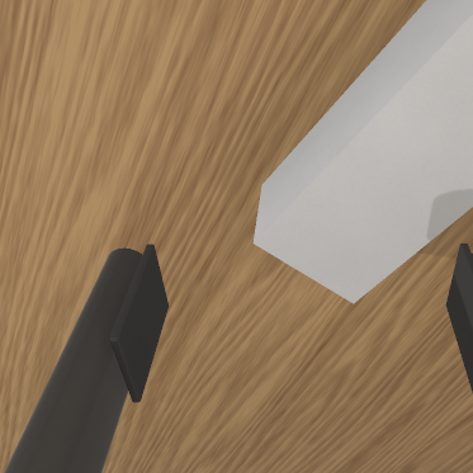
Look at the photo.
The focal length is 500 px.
The side of the gripper that point (74, 321) is on is the left.
In this image, point (425, 100) sits on the gripper's right.
Centering the tool tip on point (152, 462) calls for a sideways translation of nine centimetres left.
Moving straight along its axis, the tool tip reaches the level of point (74, 321) after seven centimetres.
